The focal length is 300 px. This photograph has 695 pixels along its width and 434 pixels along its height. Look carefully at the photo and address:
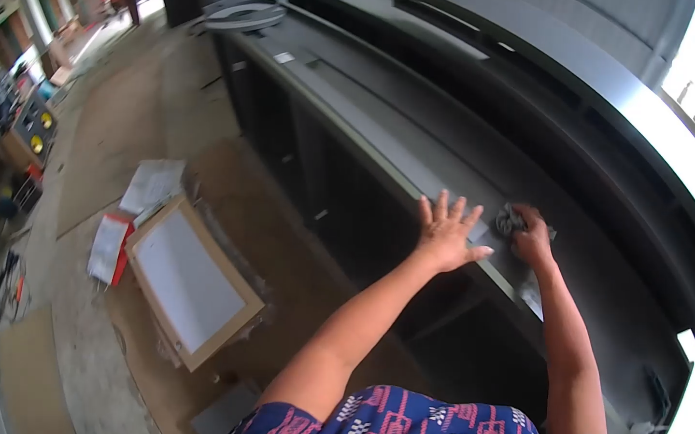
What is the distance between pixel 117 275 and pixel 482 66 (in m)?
2.074

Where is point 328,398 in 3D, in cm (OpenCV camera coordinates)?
(-2.2, 19.9, 28.0)

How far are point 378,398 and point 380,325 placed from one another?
12.2 centimetres

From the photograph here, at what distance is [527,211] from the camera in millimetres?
490

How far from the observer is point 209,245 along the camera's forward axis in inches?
42.62

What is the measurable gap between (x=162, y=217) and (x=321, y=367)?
47.14 inches

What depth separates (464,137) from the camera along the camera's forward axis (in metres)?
0.628

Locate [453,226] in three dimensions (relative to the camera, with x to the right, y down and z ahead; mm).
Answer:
(174, 17, 470)

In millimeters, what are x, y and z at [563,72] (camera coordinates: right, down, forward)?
(448, -291, 439)

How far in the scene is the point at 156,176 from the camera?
1481 millimetres

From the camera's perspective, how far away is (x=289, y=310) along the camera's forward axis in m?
1.308

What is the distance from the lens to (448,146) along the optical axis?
25.10 inches

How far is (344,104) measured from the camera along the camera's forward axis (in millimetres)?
700

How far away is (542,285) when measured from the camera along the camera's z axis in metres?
0.397

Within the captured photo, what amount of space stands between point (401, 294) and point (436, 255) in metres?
0.080

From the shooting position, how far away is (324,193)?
1123 millimetres

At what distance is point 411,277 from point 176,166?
5.157 ft

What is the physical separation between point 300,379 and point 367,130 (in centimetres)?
53.2
